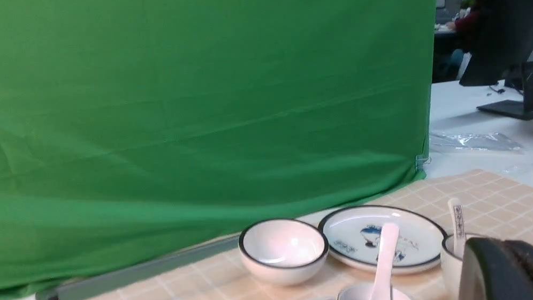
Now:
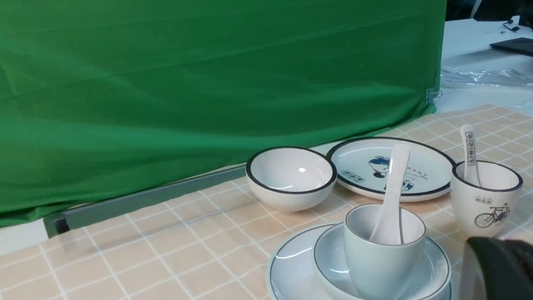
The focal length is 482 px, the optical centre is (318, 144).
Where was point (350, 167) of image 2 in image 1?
[342, 237]
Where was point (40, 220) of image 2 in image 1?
[32, 296]
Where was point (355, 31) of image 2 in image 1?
[345, 104]
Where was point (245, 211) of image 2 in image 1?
[237, 286]
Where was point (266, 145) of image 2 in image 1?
[259, 215]
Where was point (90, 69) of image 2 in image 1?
[89, 148]
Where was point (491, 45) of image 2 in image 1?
[478, 108]
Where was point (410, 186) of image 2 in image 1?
[401, 256]
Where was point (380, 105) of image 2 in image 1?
[371, 173]
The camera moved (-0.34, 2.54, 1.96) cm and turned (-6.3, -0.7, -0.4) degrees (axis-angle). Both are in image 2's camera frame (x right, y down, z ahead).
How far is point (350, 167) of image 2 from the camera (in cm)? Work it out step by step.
In image 1: (342, 237)
Lens distortion: small
Corrected for the turn = (342, 237) rotated by (6.3, 0.7, 0.4) degrees = (347, 183)
Parallax in y = 183 − 167 = 16 px
Pixels from centre = 183 − 144 = 39 px
Depth = (focal length × move down − pixels from centre × move ahead) ÷ parallax = (482 × 2.54 − 39 × 1.96) ÷ 16 = (1224.28 − 76.44) ÷ 16 = 1147.84 ÷ 16 = 71.7 cm
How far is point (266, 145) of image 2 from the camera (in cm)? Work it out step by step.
In image 1: (259, 215)
Lens distortion: small
Corrected for the turn = (259, 215) rotated by (6.3, 0.7, 0.4) degrees = (265, 161)
Parallax in y = 161 − 145 = 16 px
Pixels from centre = 161 − 144 = 17 px
Depth = (focal length × move down − pixels from centre × move ahead) ÷ parallax = (482 × 2.54 − 17 × 1.96) ÷ 16 = (1224.28 − 33.32) ÷ 16 = 1190.96 ÷ 16 = 74.4 cm
